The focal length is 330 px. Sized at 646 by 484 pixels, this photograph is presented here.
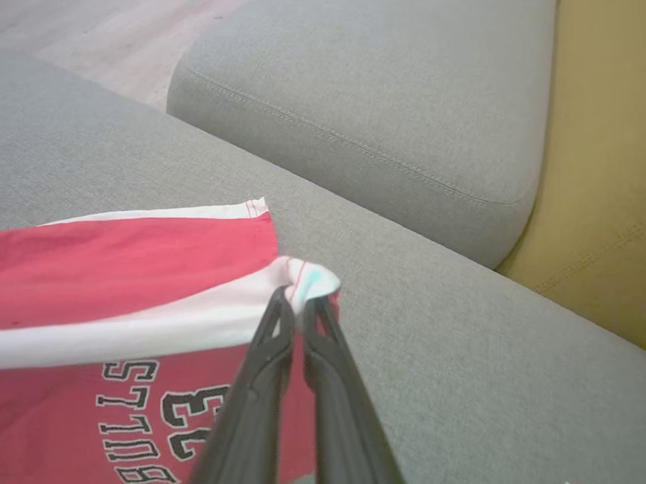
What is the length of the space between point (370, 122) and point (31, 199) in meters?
0.379

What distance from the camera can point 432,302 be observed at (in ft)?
0.912

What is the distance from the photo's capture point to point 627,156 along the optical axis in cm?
37.1

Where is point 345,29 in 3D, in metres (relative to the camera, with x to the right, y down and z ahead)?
(0.034, -0.334, 0.549)

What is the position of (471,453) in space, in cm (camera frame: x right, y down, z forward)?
(9.5, 13.6, 20.8)

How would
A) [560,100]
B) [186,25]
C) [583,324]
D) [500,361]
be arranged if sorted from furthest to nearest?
1. [186,25]
2. [560,100]
3. [583,324]
4. [500,361]

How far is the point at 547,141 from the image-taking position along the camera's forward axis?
1.825ft

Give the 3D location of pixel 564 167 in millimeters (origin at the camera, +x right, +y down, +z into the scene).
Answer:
(330, -101, 482)

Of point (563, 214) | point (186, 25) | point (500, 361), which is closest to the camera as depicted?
point (500, 361)

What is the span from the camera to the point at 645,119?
372 millimetres

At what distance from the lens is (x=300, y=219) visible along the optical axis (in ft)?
1.021

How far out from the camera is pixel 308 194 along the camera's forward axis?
1.130ft

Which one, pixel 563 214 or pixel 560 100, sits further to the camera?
pixel 560 100

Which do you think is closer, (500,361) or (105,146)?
(500,361)

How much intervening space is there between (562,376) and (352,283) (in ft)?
0.587

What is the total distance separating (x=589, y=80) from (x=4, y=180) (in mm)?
775

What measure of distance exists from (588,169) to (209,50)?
1.768ft

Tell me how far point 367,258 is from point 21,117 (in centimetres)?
38.6

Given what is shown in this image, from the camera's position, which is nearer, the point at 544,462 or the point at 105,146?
the point at 544,462

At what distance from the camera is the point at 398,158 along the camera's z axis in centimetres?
43.7

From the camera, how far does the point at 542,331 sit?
28.8 cm

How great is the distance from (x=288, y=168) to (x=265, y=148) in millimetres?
43

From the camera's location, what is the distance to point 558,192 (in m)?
0.465
